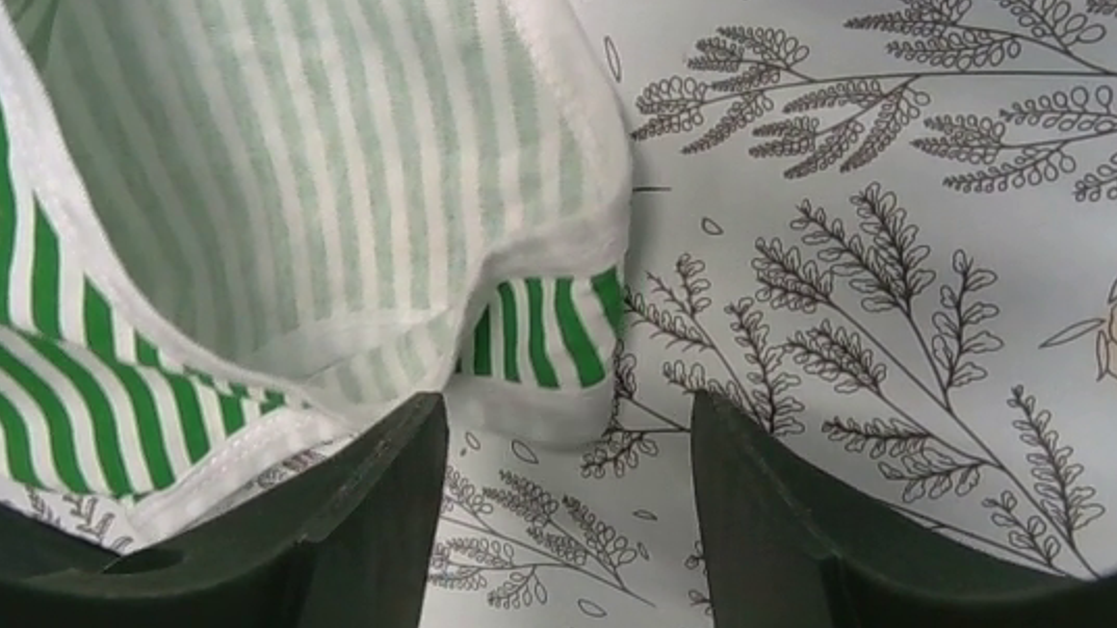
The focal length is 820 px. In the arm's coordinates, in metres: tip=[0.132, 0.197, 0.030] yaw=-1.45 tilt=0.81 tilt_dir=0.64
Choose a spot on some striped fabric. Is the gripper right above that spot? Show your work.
Striped fabric: at (313, 127)
Where the gripper would land: (599, 394)
Error right in the image: about -0.068 m
Error up in the image: about 0.052 m
Image right, in the arm's axes = (cos(yaw), sin(yaw)) = (cos(-1.45), sin(-1.45)) = (0.121, -0.993)
Image up, in the arm's axes = (-sin(yaw), cos(yaw)) = (0.993, 0.121)
Move = error right * image right + error up * image up = -0.068 * (0.121, -0.993) + 0.052 * (0.993, 0.121) = (0.043, 0.074) m
Target = tip + move = (0.132, 0.197) + (0.043, 0.074) = (0.175, 0.271) m
Length of the move = sqrt(0.043^2 + 0.074^2) = 0.086 m
Lined up (within 0.02 m)? 0.086 >= 0.02, so no
